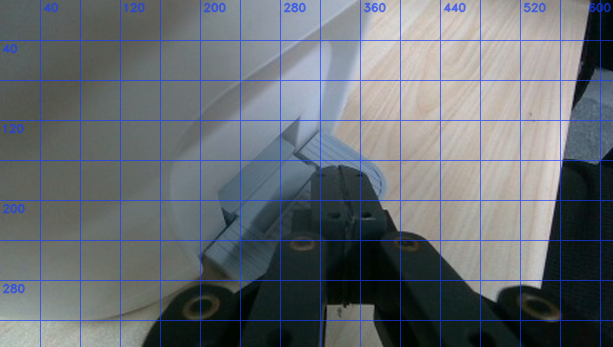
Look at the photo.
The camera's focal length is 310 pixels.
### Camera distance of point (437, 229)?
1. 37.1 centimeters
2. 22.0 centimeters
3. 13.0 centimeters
3.

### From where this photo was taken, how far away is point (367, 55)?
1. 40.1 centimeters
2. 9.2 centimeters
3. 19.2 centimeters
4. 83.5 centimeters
3.

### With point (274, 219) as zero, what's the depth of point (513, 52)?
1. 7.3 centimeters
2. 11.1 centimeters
2.

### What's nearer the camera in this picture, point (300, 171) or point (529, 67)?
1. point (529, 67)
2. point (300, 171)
2.

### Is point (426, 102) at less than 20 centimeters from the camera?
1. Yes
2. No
1.

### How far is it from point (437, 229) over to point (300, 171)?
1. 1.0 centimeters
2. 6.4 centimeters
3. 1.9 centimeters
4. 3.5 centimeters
2.

